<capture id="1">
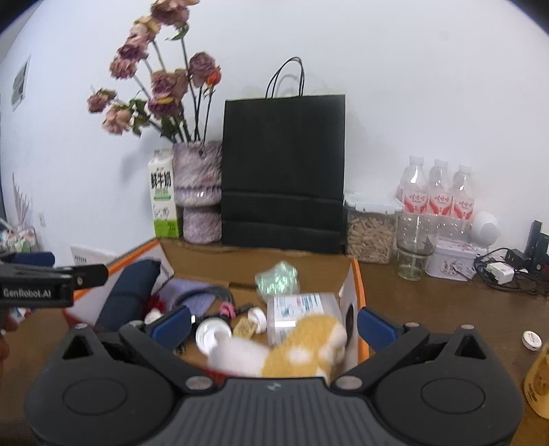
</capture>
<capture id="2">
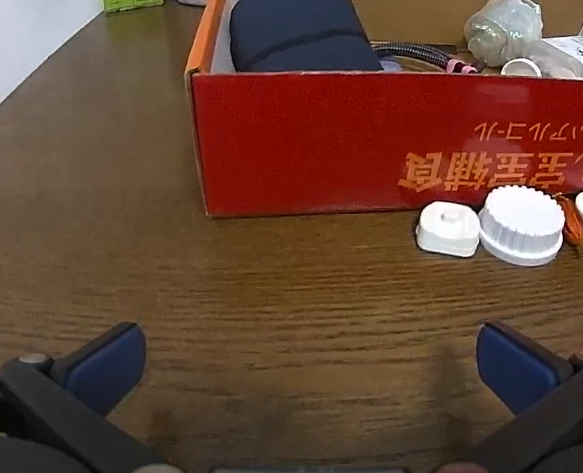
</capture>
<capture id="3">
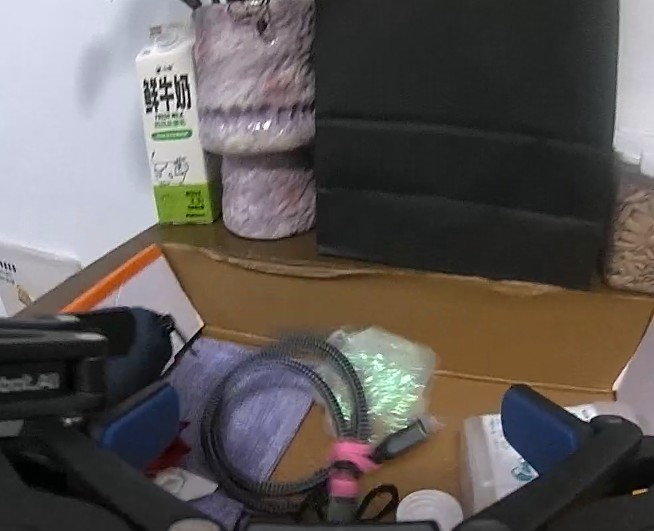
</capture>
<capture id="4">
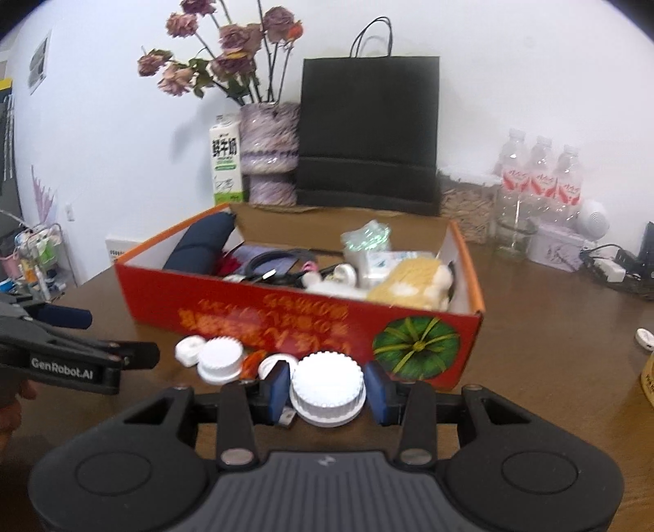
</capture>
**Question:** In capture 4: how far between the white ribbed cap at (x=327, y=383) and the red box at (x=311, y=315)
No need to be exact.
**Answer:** 8 cm

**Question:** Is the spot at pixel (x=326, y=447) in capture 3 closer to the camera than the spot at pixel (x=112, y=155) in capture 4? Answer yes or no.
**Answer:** Yes

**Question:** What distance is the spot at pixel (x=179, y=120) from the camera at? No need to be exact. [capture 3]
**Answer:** 52 cm

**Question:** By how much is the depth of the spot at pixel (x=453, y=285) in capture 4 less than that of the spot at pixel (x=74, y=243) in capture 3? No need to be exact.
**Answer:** 60 cm

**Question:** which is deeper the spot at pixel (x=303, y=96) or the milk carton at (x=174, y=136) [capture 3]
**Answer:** The milk carton at (x=174, y=136)

